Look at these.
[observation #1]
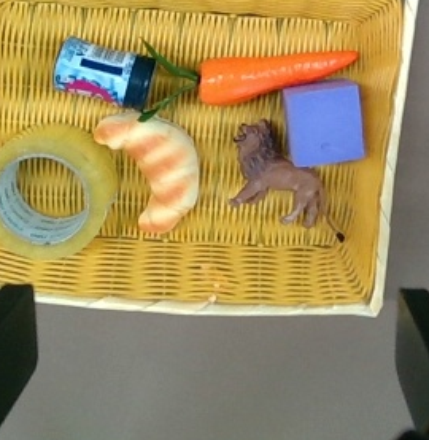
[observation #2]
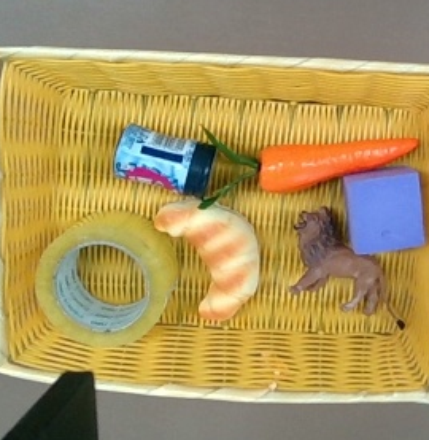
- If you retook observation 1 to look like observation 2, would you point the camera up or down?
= up
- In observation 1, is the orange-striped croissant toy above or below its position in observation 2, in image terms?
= above
